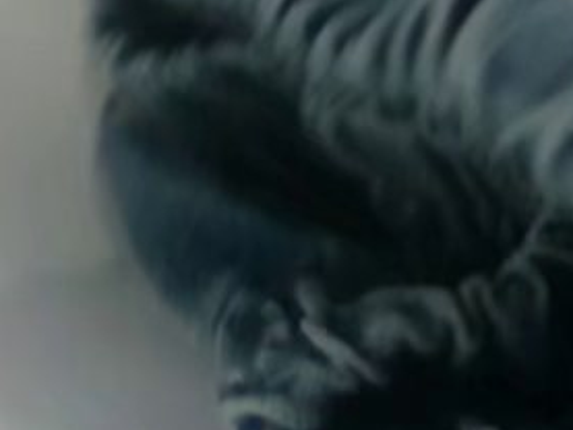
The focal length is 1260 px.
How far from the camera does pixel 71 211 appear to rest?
235mm

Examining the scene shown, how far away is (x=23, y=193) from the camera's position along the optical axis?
23.0 cm

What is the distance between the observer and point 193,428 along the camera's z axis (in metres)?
0.243

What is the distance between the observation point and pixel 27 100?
23.3 cm

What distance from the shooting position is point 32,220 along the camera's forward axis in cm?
23.1

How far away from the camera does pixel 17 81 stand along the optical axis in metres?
0.233

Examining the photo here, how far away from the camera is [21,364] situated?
0.226m

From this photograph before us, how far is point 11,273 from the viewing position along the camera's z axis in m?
0.227
